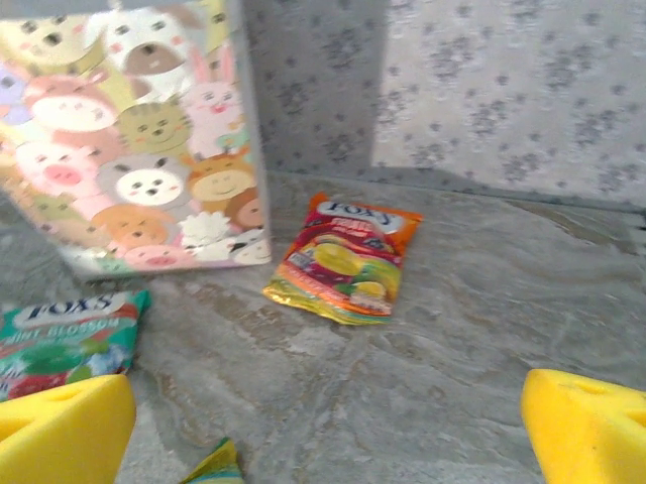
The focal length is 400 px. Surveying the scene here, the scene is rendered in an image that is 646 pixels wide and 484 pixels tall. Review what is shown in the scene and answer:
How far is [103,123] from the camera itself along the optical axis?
0.900 ft

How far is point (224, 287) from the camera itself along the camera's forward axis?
42.4 centimetres

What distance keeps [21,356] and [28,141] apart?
0.187 metres

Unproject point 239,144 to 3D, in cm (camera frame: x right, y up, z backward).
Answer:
(-6.8, 7.9, -31.9)

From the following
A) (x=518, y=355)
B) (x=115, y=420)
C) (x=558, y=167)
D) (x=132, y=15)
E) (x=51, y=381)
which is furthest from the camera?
(x=558, y=167)

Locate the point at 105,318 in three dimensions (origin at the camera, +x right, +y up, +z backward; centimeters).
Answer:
(-20.6, -7.1, -36.8)

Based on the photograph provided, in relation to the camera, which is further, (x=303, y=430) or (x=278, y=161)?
(x=278, y=161)

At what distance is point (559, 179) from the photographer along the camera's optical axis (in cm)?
49.8

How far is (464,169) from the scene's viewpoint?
1.681 ft

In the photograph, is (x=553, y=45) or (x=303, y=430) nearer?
(x=303, y=430)

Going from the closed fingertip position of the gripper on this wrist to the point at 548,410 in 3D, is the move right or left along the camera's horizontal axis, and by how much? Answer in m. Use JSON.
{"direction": "right", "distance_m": 0.047}

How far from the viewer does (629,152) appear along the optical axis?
453mm

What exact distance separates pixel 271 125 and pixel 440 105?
8.40 inches

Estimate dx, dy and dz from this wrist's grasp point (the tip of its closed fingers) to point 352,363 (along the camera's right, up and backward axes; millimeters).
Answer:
(26, -78, -276)

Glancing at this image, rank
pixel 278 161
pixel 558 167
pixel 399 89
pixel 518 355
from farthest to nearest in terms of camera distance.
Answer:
pixel 278 161
pixel 558 167
pixel 399 89
pixel 518 355

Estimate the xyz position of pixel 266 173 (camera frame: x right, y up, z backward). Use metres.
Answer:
(-0.079, 0.094, -0.543)

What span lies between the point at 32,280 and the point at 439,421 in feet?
1.462

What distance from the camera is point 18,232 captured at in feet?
1.565

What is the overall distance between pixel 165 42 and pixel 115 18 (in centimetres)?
2.9

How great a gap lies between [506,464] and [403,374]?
105 millimetres

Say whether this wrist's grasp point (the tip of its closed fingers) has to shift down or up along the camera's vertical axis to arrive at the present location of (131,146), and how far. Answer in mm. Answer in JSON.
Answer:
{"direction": "up", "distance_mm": 107}

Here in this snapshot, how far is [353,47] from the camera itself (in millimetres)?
422

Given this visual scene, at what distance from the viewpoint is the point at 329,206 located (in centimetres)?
45.7

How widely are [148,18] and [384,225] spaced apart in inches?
11.38

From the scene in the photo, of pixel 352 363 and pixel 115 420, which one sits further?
pixel 352 363

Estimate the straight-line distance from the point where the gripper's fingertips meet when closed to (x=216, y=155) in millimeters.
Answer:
264

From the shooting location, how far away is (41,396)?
7.9 cm
